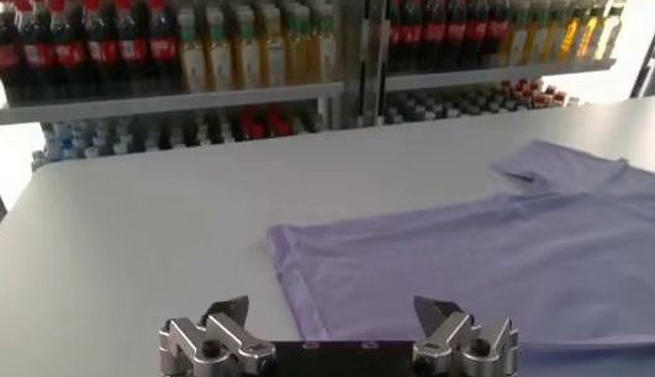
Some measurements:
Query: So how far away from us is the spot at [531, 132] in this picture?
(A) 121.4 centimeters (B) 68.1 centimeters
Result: (B) 68.1 centimeters
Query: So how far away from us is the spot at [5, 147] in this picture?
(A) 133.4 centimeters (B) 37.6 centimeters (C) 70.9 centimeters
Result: (A) 133.4 centimeters
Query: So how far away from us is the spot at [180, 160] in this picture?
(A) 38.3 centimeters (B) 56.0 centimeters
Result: (B) 56.0 centimeters
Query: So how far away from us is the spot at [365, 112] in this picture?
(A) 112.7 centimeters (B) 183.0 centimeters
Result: (A) 112.7 centimeters
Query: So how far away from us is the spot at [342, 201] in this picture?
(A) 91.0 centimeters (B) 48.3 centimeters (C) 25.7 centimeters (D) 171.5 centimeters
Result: (B) 48.3 centimeters
